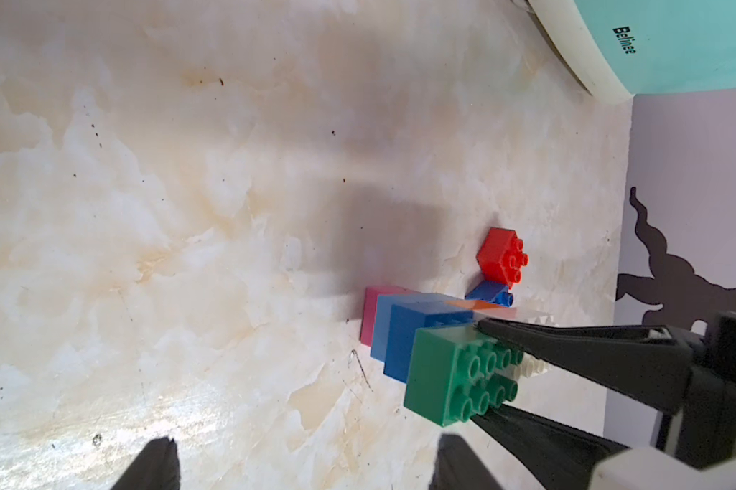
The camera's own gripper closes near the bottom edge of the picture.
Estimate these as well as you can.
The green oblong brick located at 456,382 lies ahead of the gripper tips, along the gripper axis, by 83 mm.
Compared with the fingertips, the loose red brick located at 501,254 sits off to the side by 151 mm to the right.
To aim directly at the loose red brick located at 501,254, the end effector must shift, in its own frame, down.
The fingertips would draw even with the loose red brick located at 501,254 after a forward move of 240 mm.
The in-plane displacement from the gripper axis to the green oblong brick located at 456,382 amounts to 65 mm to the right and 66 mm down.
